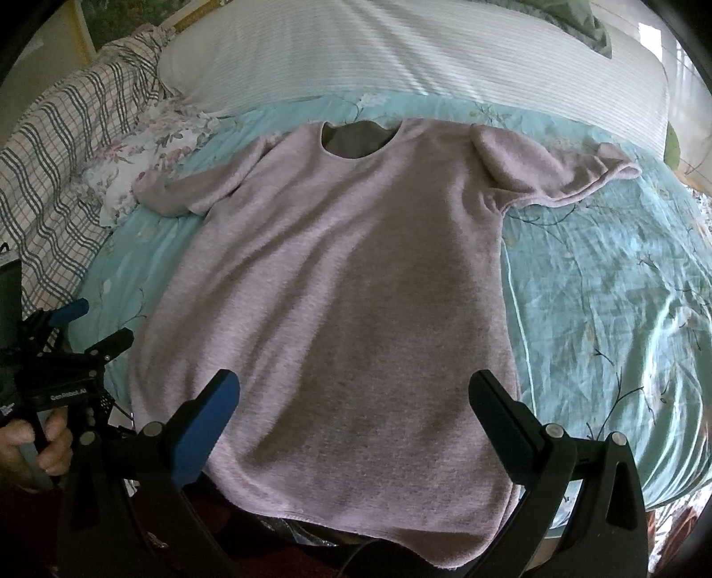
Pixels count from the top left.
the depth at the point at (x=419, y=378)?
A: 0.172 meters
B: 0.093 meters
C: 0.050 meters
A

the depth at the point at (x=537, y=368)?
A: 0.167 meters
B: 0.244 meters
A

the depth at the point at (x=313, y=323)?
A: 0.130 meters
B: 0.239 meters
B

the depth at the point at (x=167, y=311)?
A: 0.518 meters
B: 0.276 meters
B

